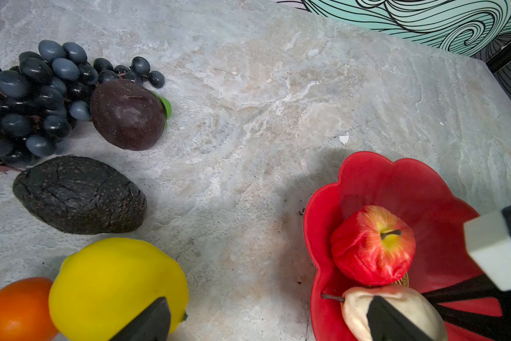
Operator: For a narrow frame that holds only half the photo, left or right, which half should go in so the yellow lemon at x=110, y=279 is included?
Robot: left
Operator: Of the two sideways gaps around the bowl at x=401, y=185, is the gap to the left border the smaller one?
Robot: no
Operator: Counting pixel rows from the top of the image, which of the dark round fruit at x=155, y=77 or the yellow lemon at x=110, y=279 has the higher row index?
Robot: the yellow lemon
